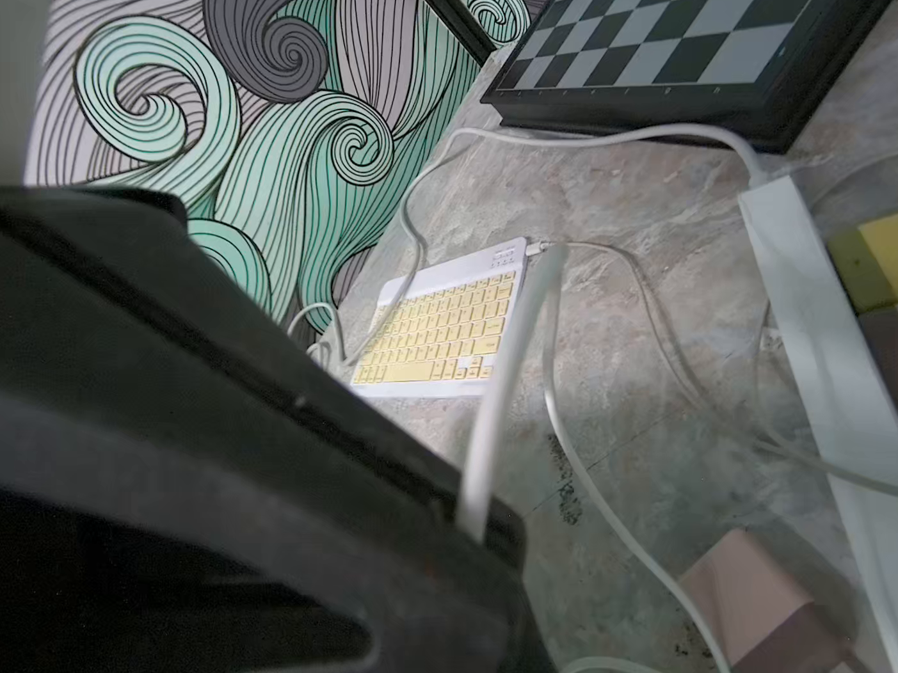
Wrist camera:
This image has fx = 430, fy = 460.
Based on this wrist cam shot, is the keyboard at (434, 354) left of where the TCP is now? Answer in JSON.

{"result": true}

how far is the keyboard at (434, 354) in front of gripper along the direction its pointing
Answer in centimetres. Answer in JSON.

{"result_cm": 30.1}

